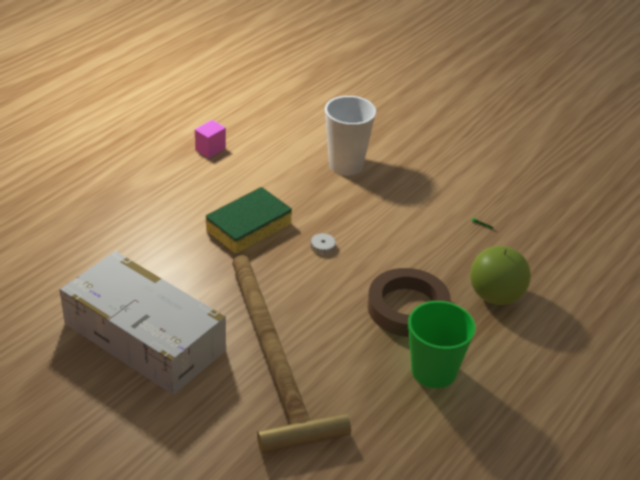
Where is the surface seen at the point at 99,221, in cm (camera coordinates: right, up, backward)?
(-32.6, 2.7, -159.7)

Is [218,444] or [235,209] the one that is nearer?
[218,444]

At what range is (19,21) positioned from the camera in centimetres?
202.9

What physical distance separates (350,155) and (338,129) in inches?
2.09

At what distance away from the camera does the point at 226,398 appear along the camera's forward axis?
134.8 cm

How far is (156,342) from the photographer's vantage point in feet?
4.359

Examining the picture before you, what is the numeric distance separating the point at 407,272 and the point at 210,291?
0.275 metres

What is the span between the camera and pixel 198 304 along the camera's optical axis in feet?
4.538

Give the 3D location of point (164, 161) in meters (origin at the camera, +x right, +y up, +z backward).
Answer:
(-0.247, 0.125, -1.717)

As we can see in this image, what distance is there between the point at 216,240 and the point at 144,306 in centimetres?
23.0

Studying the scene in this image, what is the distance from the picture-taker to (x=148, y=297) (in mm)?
1388

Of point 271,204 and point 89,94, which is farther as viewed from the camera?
point 89,94

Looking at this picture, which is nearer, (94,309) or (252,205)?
(94,309)

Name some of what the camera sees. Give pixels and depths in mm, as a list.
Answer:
- hammer (283, 377): 1346 mm

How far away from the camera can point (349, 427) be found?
4.252ft

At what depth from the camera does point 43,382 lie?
1.354m

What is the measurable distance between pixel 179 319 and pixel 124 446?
0.569ft

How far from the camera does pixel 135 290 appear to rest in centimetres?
139.7
